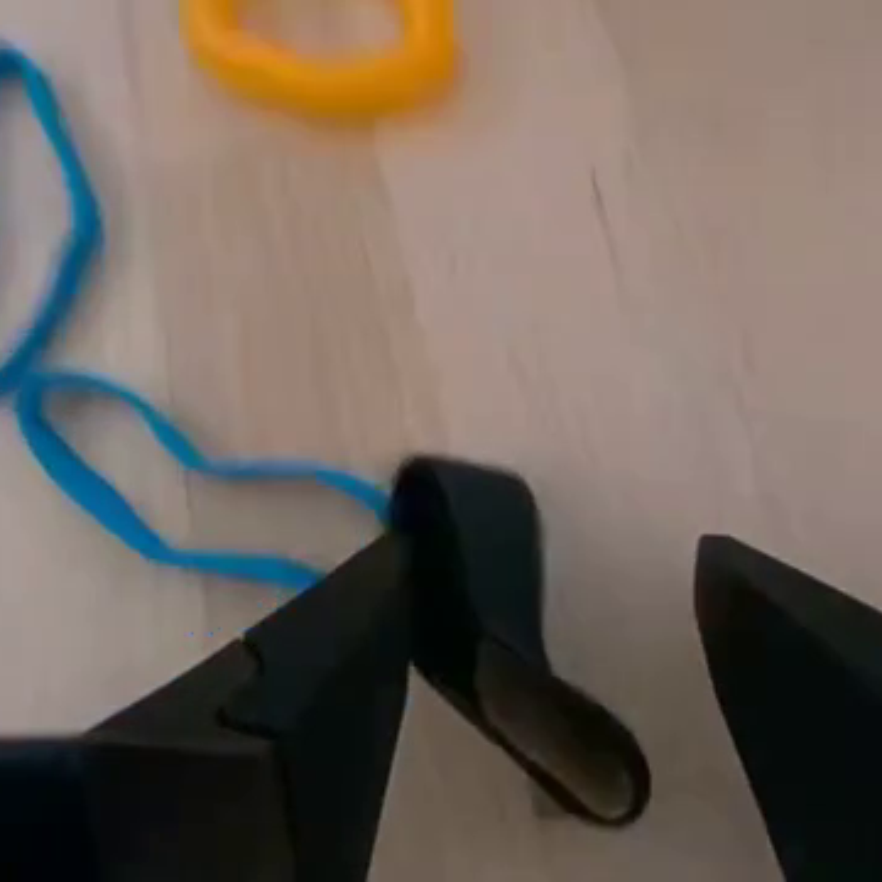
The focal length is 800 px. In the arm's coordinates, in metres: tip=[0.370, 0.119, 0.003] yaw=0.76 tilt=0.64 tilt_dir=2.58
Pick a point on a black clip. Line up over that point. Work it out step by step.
Black clip: at (505, 643)
Where the gripper would land: (576, 582)
Offset right in the picture ≈ -0.008 m
Offset up in the picture ≈ -0.009 m
Picture right, in the arm's axes = (cos(yaw), sin(yaw)) = (cos(0.76), sin(0.76)) = (0.725, 0.689)
Picture up, in the arm's axes = (-sin(yaw), cos(yaw)) = (-0.689, 0.725)
Move = offset right × picture right + offset up × picture up = -0.008 × (0.725, 0.689) + (-0.009) × (-0.689, 0.725) = (0.000, -0.012) m
Target = tip + move = (0.370, 0.119) + (0.000, -0.012) = (0.370, 0.107) m
Distance to move = √(0.000² + (-0.012)²) = 0.012 m
Lined up before moving (within 0.02 m)? 0.012 < 0.02, so yes
